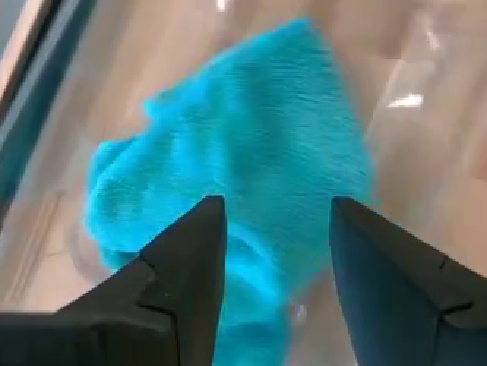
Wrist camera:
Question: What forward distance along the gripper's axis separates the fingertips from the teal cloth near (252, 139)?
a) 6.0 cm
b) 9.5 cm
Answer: b)

